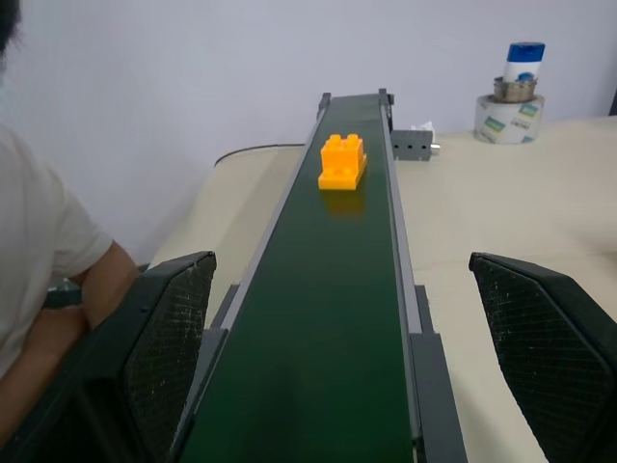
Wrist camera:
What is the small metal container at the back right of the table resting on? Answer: A wide roll of tape
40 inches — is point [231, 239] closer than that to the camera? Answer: Yes.
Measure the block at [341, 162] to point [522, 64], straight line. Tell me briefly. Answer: Roughly 16.3 inches in a straight line.
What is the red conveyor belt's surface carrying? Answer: The conveyor belt is green, not red, and it is carrying a toy brick.
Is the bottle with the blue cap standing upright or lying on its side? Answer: Standing upright
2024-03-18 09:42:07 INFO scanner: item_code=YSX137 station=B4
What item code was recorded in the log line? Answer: YSX137
